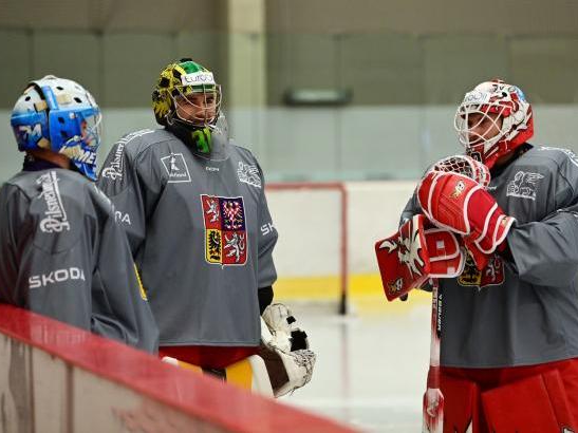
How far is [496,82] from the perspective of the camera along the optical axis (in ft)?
23.5

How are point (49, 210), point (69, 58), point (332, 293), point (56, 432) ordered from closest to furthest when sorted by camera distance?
point (56, 432) < point (49, 210) < point (332, 293) < point (69, 58)

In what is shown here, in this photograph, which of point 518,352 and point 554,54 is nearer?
point 518,352

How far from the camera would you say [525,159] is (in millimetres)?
7017

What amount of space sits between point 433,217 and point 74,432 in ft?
9.25

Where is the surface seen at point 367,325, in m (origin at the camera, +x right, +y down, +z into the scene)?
(0.47, 0.65, 15.78)

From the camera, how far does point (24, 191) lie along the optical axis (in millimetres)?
4983

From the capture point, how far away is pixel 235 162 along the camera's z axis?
24.0 feet

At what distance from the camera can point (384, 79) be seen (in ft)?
72.1

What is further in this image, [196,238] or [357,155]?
[357,155]

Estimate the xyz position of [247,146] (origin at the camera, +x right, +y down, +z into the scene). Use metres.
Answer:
(-0.33, -0.57, 21.31)

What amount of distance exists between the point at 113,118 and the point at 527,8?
3914 millimetres

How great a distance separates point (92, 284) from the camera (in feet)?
16.9

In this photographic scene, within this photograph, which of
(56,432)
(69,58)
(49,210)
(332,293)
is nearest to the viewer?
(56,432)

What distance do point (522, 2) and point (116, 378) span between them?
62.3 feet

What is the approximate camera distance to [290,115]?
21.7m

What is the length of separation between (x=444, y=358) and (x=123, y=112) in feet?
45.2

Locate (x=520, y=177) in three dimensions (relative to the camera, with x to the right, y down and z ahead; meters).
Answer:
(0.61, -0.10, 6.95)

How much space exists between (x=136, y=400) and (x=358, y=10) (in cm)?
1925

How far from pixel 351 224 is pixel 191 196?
1086 centimetres

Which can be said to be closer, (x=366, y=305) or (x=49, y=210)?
(x=49, y=210)

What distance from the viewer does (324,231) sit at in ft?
57.5

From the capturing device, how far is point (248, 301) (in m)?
7.11
